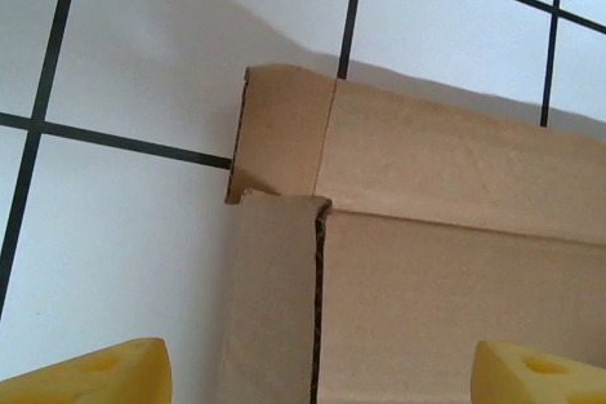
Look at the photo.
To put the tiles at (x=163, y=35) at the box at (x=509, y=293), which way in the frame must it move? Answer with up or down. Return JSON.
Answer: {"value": "down"}
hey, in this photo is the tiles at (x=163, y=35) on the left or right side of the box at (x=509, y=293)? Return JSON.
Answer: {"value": "left"}
